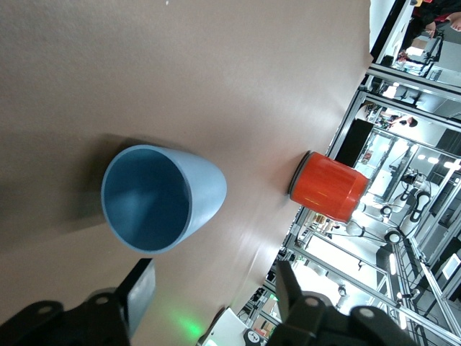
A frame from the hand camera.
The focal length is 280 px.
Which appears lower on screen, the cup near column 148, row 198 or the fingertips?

In the photo, the fingertips appear lower than the cup near column 148, row 198.

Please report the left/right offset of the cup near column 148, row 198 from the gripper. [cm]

6.9 cm left, approximately.

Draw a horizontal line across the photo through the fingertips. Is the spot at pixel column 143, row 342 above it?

No.

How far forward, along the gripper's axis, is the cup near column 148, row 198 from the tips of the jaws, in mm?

Approximately 102 mm.

